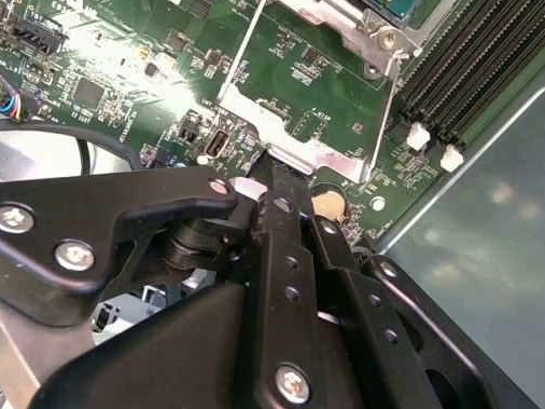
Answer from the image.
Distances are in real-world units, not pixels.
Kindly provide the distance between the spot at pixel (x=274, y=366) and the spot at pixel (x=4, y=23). 17.6 cm
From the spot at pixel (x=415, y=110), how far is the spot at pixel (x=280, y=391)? 15.3 cm
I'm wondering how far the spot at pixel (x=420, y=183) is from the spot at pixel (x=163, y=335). 17.9 cm
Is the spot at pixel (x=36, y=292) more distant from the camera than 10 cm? No
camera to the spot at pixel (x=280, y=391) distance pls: 6.0 cm
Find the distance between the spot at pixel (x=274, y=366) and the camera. 6.4 cm
